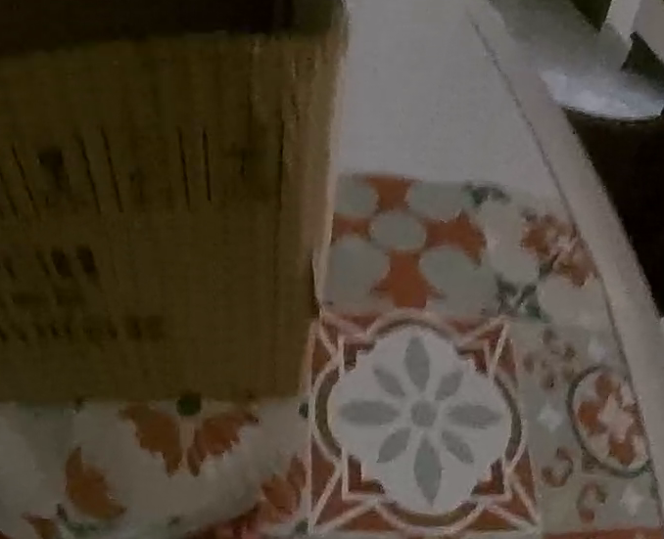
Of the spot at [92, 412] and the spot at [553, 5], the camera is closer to the spot at [92, 412].
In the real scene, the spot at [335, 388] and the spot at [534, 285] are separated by 11.7 centimeters, point to point.
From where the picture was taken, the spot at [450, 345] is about 25.5 centimeters away.
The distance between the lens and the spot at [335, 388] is 23.4 centimeters.
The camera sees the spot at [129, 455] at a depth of 20.6 centimeters.
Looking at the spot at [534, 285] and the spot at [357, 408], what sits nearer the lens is the spot at [357, 408].
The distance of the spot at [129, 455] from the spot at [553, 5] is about 290.5 centimeters.
